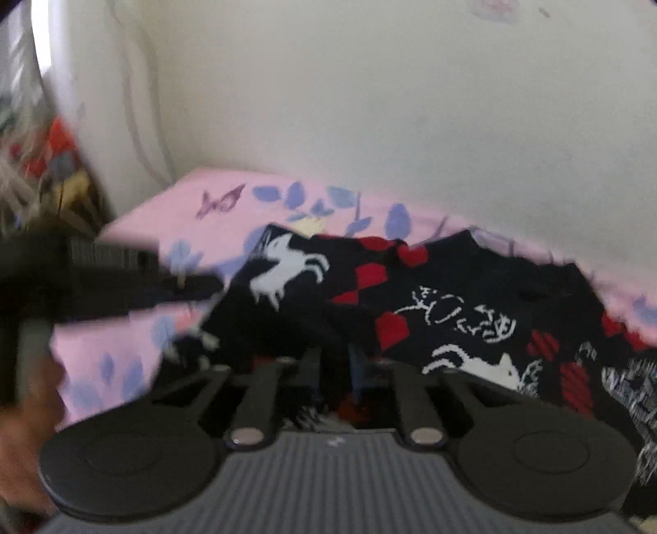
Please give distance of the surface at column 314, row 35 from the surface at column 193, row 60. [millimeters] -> It comes to 232 millimeters.
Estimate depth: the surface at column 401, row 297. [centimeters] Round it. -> 21 centimeters or so.
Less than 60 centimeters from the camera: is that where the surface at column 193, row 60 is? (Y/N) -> Y
